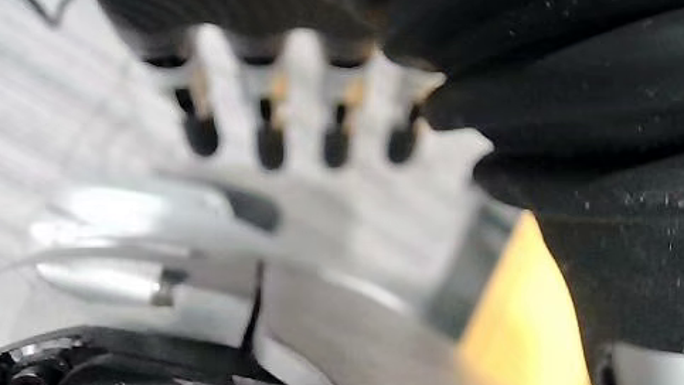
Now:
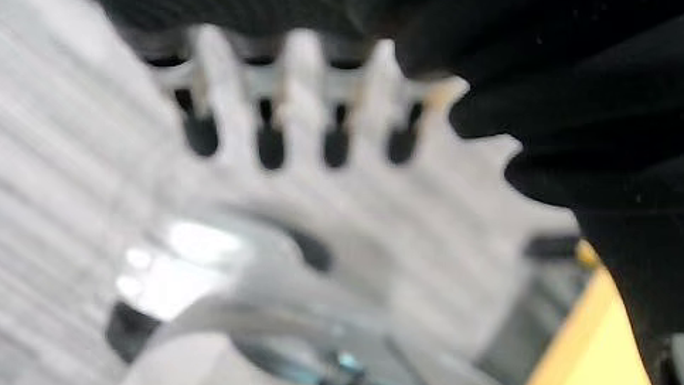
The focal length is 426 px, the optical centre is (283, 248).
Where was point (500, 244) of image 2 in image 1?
[445, 176]
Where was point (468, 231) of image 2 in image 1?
[412, 167]
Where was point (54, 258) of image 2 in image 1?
out of view
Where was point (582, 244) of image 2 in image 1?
hidden
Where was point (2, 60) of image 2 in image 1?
out of view
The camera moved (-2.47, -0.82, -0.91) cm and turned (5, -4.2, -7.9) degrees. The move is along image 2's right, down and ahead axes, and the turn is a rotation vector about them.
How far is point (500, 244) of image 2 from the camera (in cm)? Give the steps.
Same point in image 1: (445, 176)
Lens distortion: small
Corrected for the turn = (445, 176) rotated by (-5, 4.2, 7.9) degrees = (486, 238)
Shift in x = 486 - 500 = -14 px
Pixels from centre = 486 - 283 = 203 px
Depth = (focal length × move right - pixels from centre × move ahead) / shift = (426 × (-2.47) - 203 × (-0.91)) / (-14) = (-1052.22 - (-184.73)) / (-14) = -867.49 / (-14) = 62.0 cm
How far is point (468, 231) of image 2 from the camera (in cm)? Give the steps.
Same point in image 1: (412, 167)
Lens distortion: small
Corrected for the turn = (412, 167) rotated by (-5, 4.2, 7.9) degrees = (453, 224)
Shift in x = 453 - 468 = -15 px
Pixels from centre = 453 - 283 = 170 px
Depth = (focal length × move right - pixels from centre × move ahead) / shift = (426 × (-2.47) - 170 × (-0.91)) / (-15) = (-1052.22 - (-154.7)) / (-15) = -897.52 / (-15) = 59.8 cm
